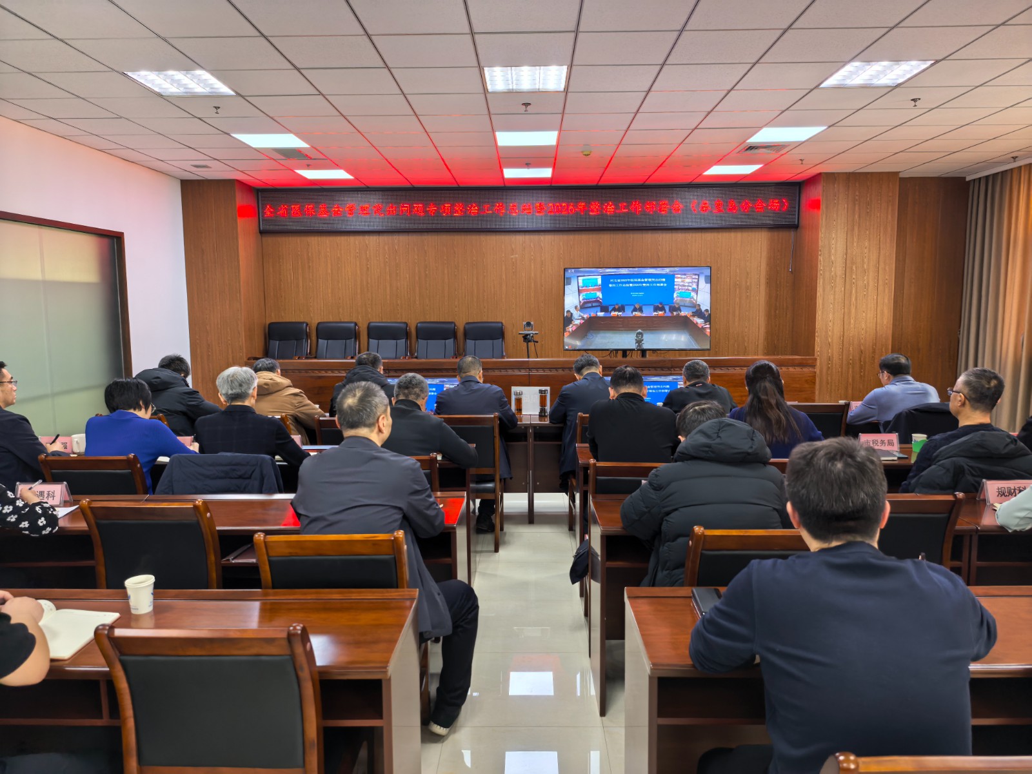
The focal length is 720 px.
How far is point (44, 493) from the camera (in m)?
3.074
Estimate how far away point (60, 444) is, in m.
4.220
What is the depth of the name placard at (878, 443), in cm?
421.7
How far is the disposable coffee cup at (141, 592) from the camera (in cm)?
198.6
